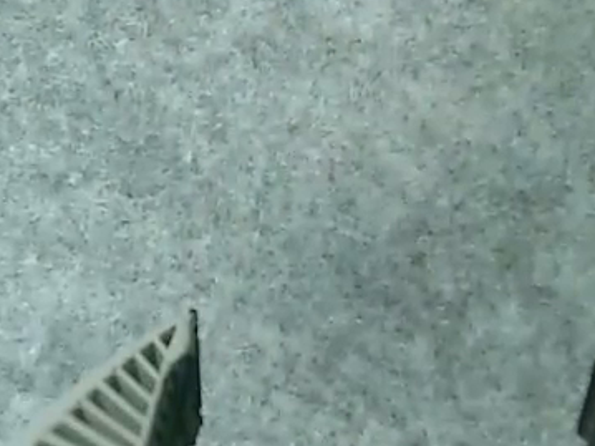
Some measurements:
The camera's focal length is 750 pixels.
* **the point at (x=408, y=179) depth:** 6.5 inches.
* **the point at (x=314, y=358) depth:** 6.6 inches.
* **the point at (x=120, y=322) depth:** 6.5 inches.
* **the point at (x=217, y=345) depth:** 6.6 inches.
